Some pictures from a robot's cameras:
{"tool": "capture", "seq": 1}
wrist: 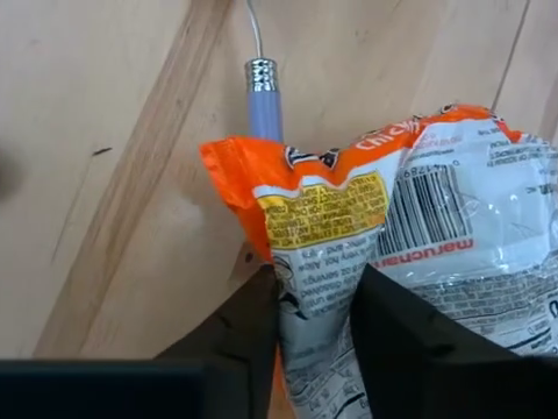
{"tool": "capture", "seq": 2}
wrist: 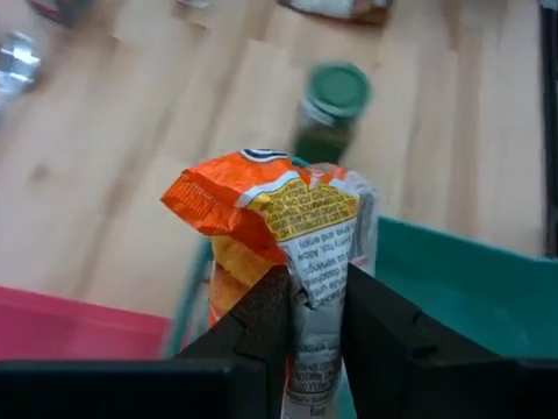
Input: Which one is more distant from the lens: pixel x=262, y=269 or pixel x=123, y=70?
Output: Pixel x=123, y=70.
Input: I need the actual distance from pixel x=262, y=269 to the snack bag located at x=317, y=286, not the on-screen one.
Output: 0.020 meters.
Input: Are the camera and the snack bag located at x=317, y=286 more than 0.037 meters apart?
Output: Yes.
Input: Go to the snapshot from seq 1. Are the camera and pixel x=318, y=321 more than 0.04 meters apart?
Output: Yes.
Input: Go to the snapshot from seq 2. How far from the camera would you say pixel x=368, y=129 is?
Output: 0.366 meters.
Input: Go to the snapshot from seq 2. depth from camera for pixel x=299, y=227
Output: 0.090 meters.
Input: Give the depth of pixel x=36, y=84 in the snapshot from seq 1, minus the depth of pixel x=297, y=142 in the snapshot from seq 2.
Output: -0.193 meters.
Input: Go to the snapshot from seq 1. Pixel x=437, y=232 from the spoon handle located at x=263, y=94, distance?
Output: 0.063 meters.
